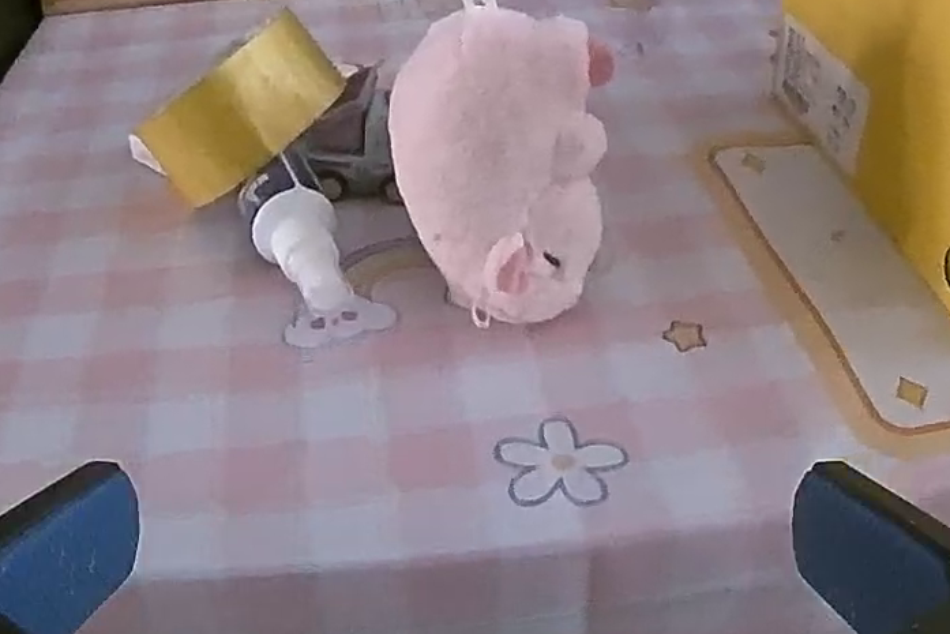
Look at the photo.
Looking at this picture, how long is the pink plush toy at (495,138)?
108 millimeters.
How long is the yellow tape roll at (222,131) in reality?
82 millimeters.
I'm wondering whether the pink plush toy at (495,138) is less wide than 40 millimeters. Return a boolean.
False
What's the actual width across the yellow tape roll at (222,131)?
42 millimeters.
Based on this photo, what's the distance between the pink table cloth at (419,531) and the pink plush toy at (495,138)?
132 millimeters.
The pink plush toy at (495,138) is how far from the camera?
344 millimeters.
